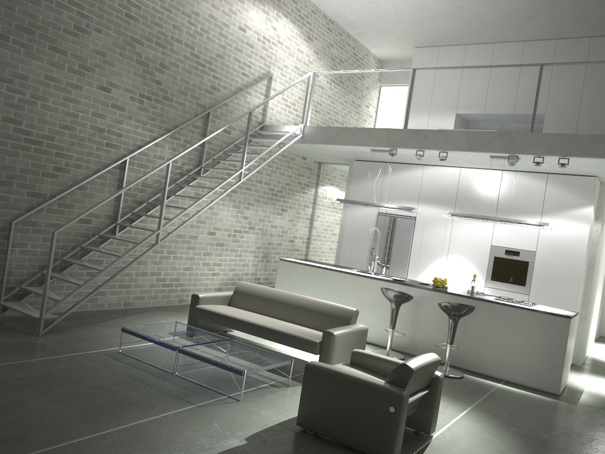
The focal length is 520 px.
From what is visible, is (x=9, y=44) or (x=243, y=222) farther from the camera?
(x=243, y=222)

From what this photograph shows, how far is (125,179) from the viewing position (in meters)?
7.23

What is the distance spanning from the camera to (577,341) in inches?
336

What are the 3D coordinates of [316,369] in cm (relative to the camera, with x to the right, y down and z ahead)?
(11, 110, 405)

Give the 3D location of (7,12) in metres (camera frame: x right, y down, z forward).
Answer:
(-3.24, -2.35, 5.75)

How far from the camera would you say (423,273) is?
9.34 meters

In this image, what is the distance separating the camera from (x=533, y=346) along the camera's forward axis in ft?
21.5

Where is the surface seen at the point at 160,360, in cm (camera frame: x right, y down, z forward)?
(-145, 137, 536)

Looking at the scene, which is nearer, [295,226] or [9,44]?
[9,44]

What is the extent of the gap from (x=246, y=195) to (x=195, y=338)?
175 inches

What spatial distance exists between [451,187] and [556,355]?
3.63 m

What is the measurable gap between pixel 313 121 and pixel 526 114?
4.35 metres

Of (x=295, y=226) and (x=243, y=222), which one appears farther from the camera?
(x=295, y=226)

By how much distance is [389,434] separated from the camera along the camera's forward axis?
12.1 ft

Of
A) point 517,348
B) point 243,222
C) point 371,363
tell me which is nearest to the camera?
point 371,363

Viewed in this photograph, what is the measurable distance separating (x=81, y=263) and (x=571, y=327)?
6107 mm

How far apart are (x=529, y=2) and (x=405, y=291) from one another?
5647mm

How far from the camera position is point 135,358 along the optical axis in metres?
5.30

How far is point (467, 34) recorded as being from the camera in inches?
428

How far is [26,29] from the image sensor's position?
234 inches

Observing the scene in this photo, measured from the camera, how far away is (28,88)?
6045mm

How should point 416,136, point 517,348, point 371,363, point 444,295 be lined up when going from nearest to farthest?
point 371,363
point 517,348
point 444,295
point 416,136

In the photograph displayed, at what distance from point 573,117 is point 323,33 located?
17.2 ft
